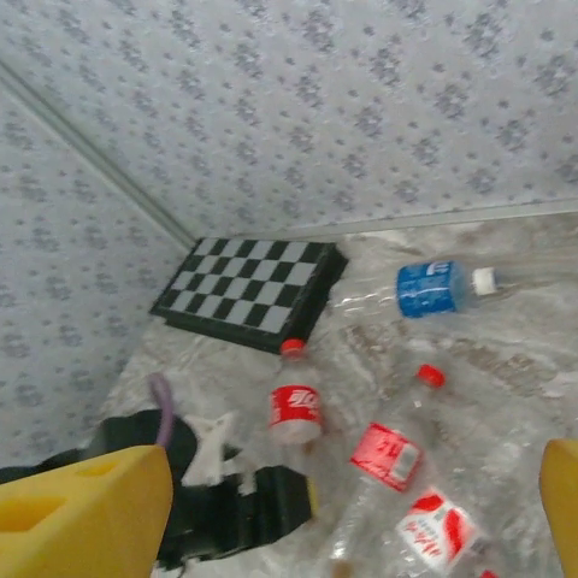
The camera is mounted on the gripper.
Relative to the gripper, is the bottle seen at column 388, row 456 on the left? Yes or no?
No
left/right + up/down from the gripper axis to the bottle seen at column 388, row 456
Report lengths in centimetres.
Shift 3.6 cm right and 26.6 cm down.
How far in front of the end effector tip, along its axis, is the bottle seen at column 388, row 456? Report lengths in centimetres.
Estimated 27.0 cm.
